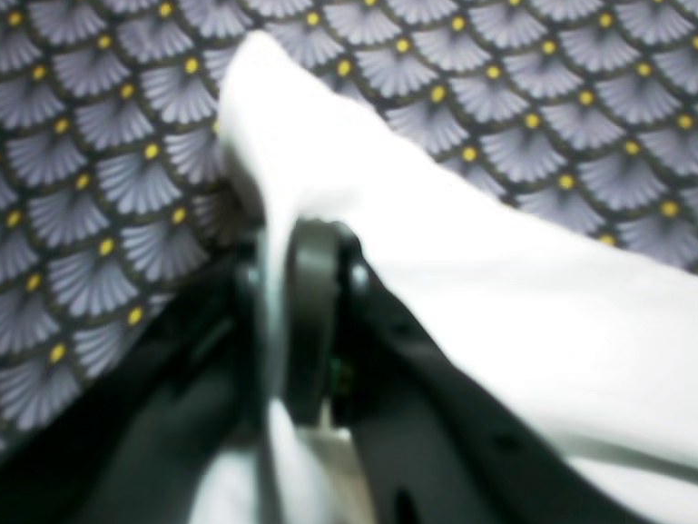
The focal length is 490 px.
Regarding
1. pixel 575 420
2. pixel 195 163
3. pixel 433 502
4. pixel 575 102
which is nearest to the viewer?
pixel 433 502

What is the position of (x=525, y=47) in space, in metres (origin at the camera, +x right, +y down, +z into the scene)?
(0.073, -0.090, 0.223)

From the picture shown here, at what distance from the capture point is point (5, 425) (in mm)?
149

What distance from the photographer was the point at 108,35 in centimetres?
19.8

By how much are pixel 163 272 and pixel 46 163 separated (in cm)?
6.4

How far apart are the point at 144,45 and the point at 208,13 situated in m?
0.03

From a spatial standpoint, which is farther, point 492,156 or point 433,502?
point 492,156

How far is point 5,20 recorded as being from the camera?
0.19 metres

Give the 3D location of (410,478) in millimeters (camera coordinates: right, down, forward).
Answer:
(9, 32, 74)

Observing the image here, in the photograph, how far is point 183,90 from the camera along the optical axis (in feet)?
0.64

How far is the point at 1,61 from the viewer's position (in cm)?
18.8

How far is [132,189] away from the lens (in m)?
0.18

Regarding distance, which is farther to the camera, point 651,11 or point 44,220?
point 651,11

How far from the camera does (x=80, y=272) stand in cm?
16.8

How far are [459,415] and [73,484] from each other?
4.8 centimetres

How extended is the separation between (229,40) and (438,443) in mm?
191

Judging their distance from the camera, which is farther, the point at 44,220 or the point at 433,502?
the point at 44,220

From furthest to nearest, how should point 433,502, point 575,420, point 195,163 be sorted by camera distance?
point 195,163 > point 575,420 > point 433,502

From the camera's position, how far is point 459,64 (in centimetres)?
21.6

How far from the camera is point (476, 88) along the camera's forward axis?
0.21m

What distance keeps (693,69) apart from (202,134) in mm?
208

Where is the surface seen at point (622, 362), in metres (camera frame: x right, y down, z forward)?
(0.086, 0.033, 0.168)
